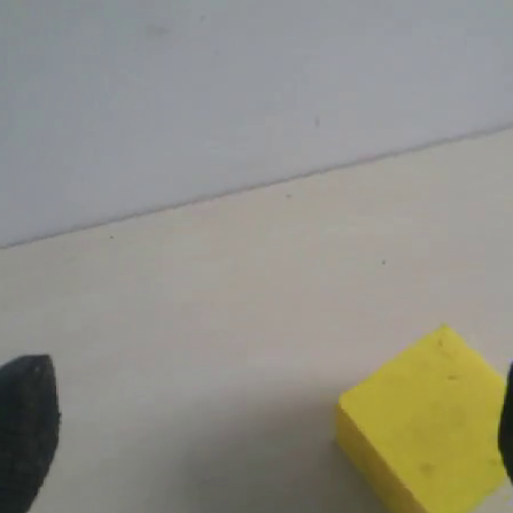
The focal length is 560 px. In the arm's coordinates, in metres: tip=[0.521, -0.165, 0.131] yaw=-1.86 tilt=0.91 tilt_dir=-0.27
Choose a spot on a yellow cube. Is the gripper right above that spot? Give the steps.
Yellow cube: at (417, 425)
Spot straight below the gripper: (292, 508)
Gap right in the image ≈ 0.047 m
Gap up in the image ≈ 0.021 m
Image right, in the arm's axes = (cos(yaw), sin(yaw)) = (cos(-1.86), sin(-1.86)) = (-0.285, -0.958)
Image up, in the arm's axes = (-sin(yaw), cos(yaw)) = (0.958, -0.285)
Move = gap right × image right + gap up × image up = 0.047 × (-0.285, -0.958) + 0.021 × (0.958, -0.285) = (0.007, -0.051) m
New position = tip + move = (0.521, -0.165) + (0.007, -0.051) = (0.528, -0.216) m
Length of the move = √(0.007² + (-0.051)²) = 0.051 m
Lined up (within 0.02 m)? 0.051 ≥ 0.02, so no
